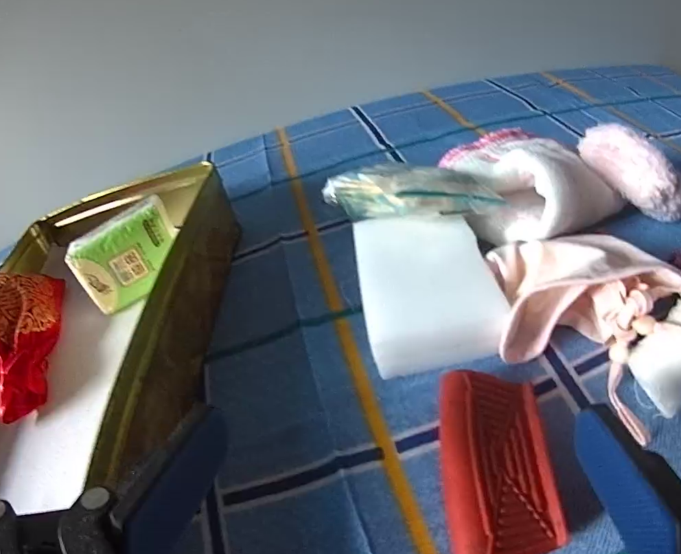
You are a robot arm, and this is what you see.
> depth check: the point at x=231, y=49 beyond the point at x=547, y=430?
yep
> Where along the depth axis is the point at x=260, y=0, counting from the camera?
33.2 centimetres
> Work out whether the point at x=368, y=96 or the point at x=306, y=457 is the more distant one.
the point at x=368, y=96
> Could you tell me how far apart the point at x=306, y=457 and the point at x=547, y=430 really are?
9.4 centimetres
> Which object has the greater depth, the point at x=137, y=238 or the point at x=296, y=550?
the point at x=137, y=238
